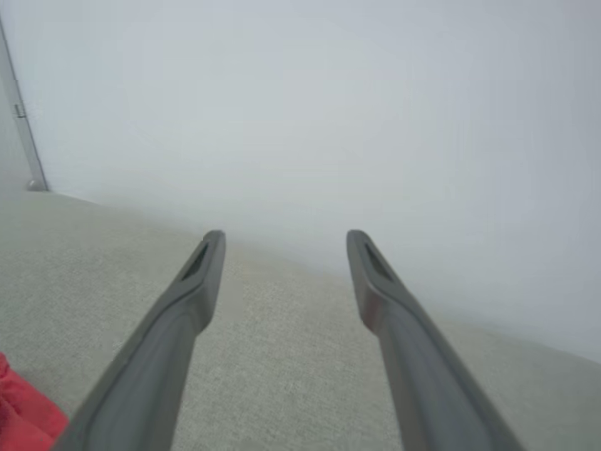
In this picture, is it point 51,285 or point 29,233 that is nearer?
point 51,285

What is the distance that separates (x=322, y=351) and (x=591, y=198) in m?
0.431

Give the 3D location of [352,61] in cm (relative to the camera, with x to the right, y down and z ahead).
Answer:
(7.8, -25.1, 47.3)

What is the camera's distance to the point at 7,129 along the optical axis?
2.580 feet

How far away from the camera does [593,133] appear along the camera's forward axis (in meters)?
0.408

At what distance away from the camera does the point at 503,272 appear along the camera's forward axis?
517mm

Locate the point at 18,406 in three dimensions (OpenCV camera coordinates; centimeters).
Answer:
(-21.0, 13.6, 21.0)

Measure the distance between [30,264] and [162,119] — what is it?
39.2 cm

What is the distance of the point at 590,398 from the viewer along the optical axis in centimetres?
32.3

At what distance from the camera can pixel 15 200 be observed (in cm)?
53.0

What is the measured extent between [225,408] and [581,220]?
52.7 centimetres

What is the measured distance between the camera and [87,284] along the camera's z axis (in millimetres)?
353

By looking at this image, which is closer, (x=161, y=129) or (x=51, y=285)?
(x=51, y=285)

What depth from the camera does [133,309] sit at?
0.327 metres

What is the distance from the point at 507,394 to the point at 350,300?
182 mm

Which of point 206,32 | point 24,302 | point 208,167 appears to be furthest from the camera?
point 208,167

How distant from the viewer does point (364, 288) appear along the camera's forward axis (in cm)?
8.8

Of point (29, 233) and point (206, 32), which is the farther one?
point (206, 32)

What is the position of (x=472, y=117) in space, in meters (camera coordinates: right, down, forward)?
(0.245, -0.154, 0.449)

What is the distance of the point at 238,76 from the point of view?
1.789 feet

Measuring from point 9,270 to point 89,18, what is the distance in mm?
568

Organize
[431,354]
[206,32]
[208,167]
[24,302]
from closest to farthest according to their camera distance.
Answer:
[431,354] → [24,302] → [206,32] → [208,167]

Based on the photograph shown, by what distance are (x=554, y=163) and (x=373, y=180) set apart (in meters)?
0.246
